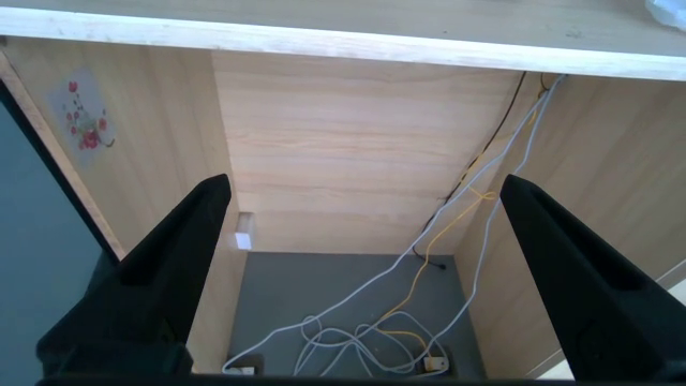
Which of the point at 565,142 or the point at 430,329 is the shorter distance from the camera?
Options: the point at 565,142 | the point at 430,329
the point at 565,142
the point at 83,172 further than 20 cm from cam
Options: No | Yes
Yes
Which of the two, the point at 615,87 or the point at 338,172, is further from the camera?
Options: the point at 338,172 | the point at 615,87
the point at 338,172
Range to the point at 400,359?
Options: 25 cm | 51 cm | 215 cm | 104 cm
104 cm
